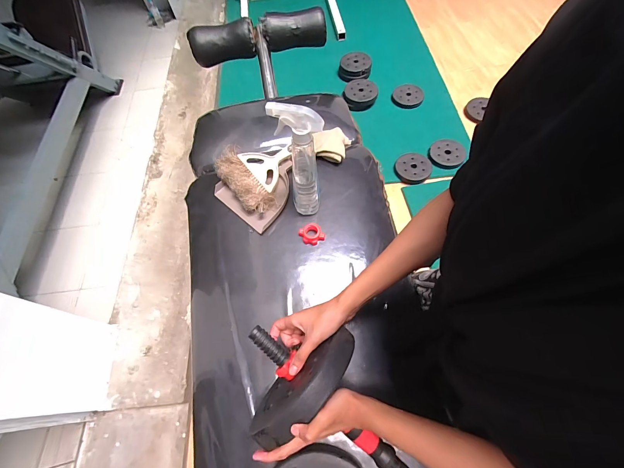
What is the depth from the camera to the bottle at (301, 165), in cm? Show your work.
Edge pixels: (280, 102), (314, 214)
Physical size across the line of sight ~ 20.8 cm
Apparent size = sqrt((314 - 280)**2 + (214 - 102)**2) = 117 px
Focal length ~ 300 px
Depth = focal length * physical size / apparent size = 300 * 20.8 / 117 = 53.3 cm
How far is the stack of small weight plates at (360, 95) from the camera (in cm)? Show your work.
Edge pixels: (342, 94), (378, 94)
Physical size across the line of sight ~ 20.2 cm
Apparent size = 378 - 342 = 36 px
Depth = focal length * physical size / apparent size = 300 * 20.2 / 36 = 168.3 cm
